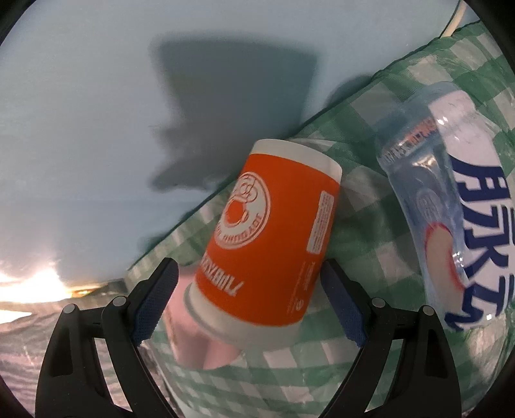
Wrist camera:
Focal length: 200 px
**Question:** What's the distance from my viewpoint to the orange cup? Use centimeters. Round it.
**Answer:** 9

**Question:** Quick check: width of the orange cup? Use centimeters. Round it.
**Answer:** 6

